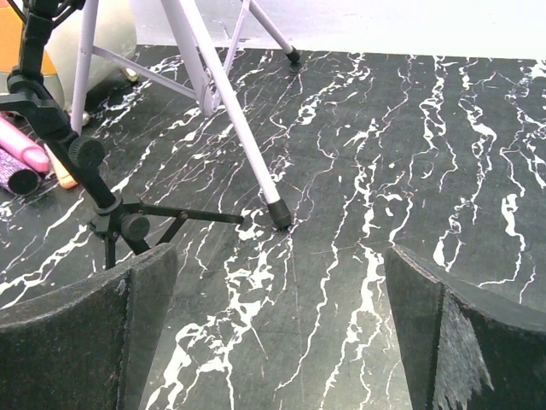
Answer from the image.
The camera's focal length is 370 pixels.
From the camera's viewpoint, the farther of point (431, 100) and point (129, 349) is point (431, 100).
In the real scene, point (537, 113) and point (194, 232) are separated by 41.7 cm, point to point.
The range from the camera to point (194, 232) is 38.7 cm.
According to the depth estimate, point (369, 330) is 28.3 cm from the camera.
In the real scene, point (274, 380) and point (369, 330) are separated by 8.2 cm, point to point.
